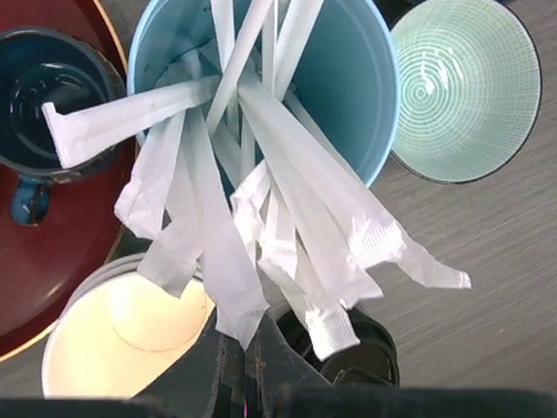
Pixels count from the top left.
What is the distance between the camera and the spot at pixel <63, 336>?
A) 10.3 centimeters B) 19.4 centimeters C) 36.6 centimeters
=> B
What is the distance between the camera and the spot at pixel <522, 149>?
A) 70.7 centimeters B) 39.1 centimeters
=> B
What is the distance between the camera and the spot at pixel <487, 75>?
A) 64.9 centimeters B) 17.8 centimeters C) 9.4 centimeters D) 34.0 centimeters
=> D
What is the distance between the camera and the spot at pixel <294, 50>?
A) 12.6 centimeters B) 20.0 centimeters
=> B
